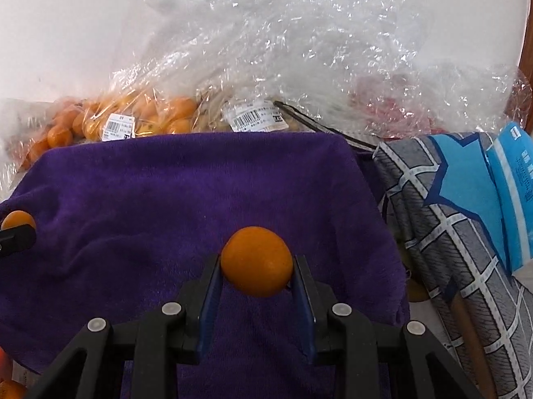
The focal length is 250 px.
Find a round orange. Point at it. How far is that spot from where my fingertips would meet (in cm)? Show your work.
Where the fingertips would meet: at (258, 267), depth ≈ 12.9 cm
Round orange: at (255, 258), depth ≈ 10.4 cm
Ahead = object depth − fingertip depth = 10.4 − 12.9 = -2.5 cm
Right of the fingertips ≈ -0.2 cm
Down from the fingertips ≈ -1.1 cm
Distance = √(ahead² + right² + down²) = √((-2.5)² + (-0.2)² + (-1.1)²) = 2.7 cm
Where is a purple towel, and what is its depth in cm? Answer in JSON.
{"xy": [130, 218], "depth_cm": 19.0}
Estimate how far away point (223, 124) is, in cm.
22.8
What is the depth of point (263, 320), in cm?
13.7
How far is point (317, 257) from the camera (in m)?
0.16
